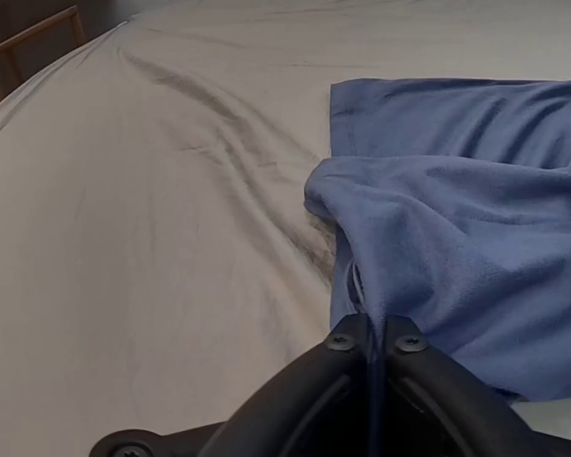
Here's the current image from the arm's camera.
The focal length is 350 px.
Q: Based on this photo, what's the distance between pixel (283, 92) and pixel (542, 51)? Give it in mm. Return JSON.
A: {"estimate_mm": 391}
Q: For this image, determine the depth of pixel (468, 41). Give it in mm. Return JSON.
A: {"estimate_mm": 407}
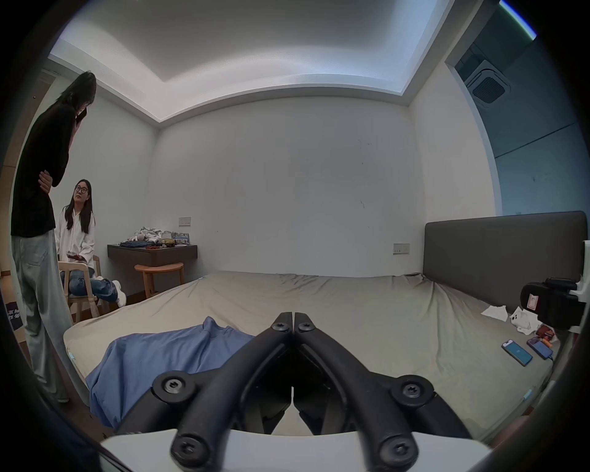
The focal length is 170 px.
Q: Based on this photo, what's the distance between pixel (352, 101) and pixel (252, 257)? Give it in mm. Return JSON.
A: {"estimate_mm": 1940}
Q: For this image, determine the depth of pixel (206, 156). Give it in mm. Return JSON.
A: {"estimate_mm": 1620}
